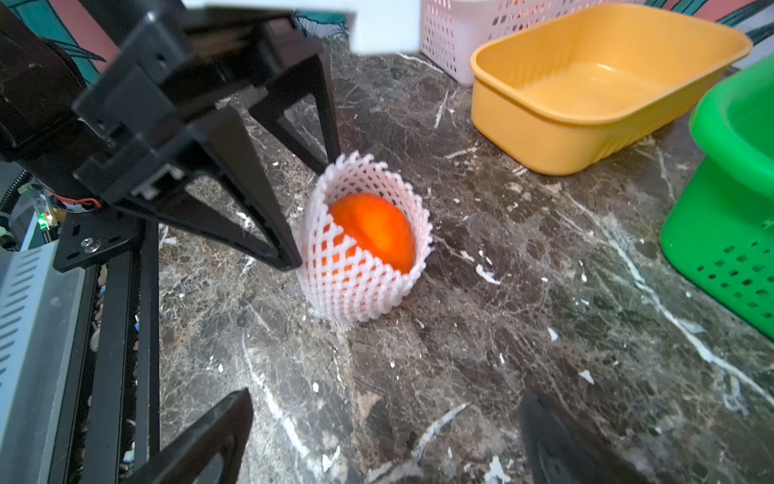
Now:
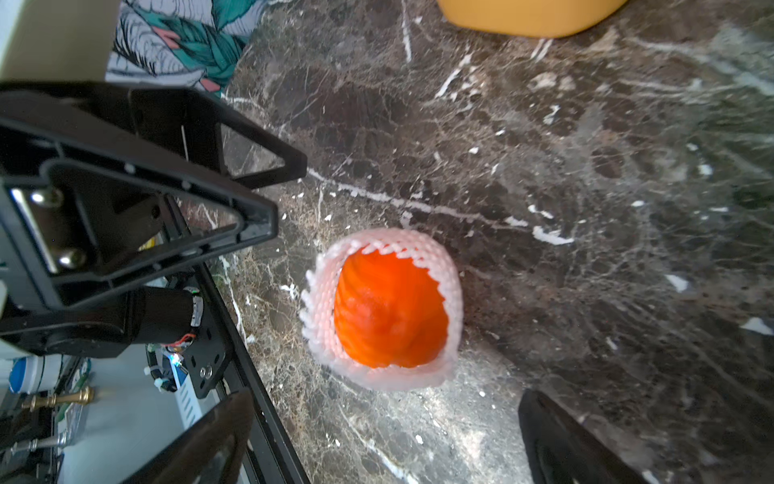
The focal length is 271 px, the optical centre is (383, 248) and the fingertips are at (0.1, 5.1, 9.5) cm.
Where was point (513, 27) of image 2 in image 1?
[509, 149]
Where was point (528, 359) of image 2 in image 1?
[440, 350]
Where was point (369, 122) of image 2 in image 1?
[388, 144]
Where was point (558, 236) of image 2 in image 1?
[491, 277]
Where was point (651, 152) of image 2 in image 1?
[560, 255]
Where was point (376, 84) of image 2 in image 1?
[405, 126]
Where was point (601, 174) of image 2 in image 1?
[529, 253]
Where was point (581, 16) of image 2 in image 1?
[548, 166]
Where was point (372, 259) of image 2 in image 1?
[373, 198]
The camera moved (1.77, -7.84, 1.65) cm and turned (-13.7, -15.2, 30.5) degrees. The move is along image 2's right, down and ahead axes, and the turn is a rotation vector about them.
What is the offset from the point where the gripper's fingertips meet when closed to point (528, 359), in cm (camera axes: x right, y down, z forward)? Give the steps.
Match in image 1: (440, 350)
Lens distortion: small
Corrected for the turn = (440, 350) rotated by (13.7, 15.2, -30.5) degrees = (546, 226)
Parallax in y = 226 - 359 = -133 px
Pixels from centre = 226 - 248 = -22 px
Depth = (focal length * move down - pixels from centre * move ahead) / parallax = (271 * (-7.84) - (-22) * 1.65) / (-133) = (-2124.64 - (-36.3)) / (-133) = -2088.34 / (-133) = 15.7 cm
Right of the camera ~ 8.5 cm
Down from the camera ~ 5.9 cm
Offset = (right, down, depth) - fingertips = (8.5, 5.9, 15.7) - (0.1, 5.1, 9.5) = (8.4, 0.8, 6.2) cm
Between the fingers? no
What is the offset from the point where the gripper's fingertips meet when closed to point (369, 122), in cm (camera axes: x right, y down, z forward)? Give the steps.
Match in image 1: (388, 144)
Lens distortion: small
Corrected for the turn = (388, 144) rotated by (13.7, 15.2, -30.5) degrees = (383, 55)
Parallax in y = 55 - 122 = -67 px
Pixels from centre = 55 - 248 = -193 px
Depth = (focal length * move down - pixels from centre * move ahead) / parallax = (271 * (-7.84) - (-193) * 1.65) / (-67) = (-2124.64 - (-318.45)) / (-67) = -1806.19 / (-67) = 27.0 cm
Right of the camera ~ -1.3 cm
Down from the camera ~ -11.7 cm
Offset = (right, down, depth) - fingertips = (-1.3, -11.7, 27.0) - (0.1, 5.1, 9.5) = (-1.4, -16.8, 17.5) cm
Between the fingers? no
